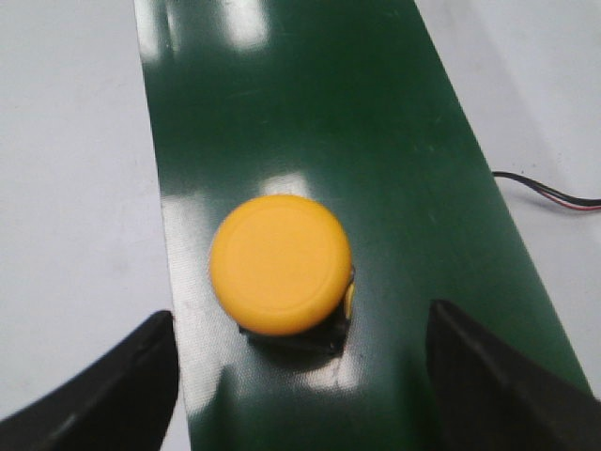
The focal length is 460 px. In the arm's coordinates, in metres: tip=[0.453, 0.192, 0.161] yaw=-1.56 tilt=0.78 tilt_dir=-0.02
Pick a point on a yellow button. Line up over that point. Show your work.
Yellow button: pixel (280, 265)
Spot straight below the gripper: (306, 369)
Gap right in the image ≈ -0.007 m
Gap up in the image ≈ 0.019 m
Image right, in the arm's axes = (cos(yaw), sin(yaw)) = (cos(-1.56), sin(-1.56)) = (0.011, -1.000)
Image up, in the arm's axes = (-sin(yaw), cos(yaw)) = (1.000, 0.011)
Move = gap right × image right + gap up × image up = -0.007 × (0.011, -1.000) + 0.019 × (1.000, 0.011) = (0.019, 0.007) m
Goal = tip + move = (0.453, 0.192) + (0.019, 0.007) = (0.472, 0.199) m
Distance to move = √(0.019² + 0.007²) = 0.02025 m
Lined up before moving (within 0.02 m)? 0.02025 ≥ 0.02, so no
